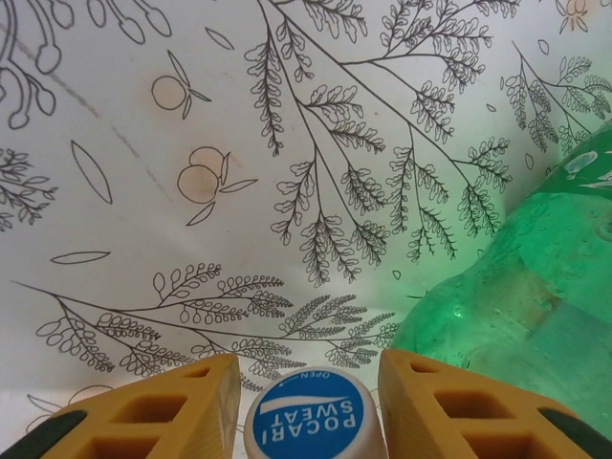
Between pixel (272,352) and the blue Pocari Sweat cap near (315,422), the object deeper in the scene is pixel (272,352).
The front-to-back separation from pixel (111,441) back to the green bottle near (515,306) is 3.4 cm.
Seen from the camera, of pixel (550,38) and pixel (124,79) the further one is pixel (550,38).
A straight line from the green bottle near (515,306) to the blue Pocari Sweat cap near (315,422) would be 5.7 cm long.
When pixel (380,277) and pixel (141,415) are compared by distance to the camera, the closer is pixel (141,415).
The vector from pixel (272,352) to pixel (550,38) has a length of 13.2 cm.
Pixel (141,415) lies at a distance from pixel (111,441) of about 1.3 cm.
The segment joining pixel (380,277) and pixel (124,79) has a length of 8.7 cm.
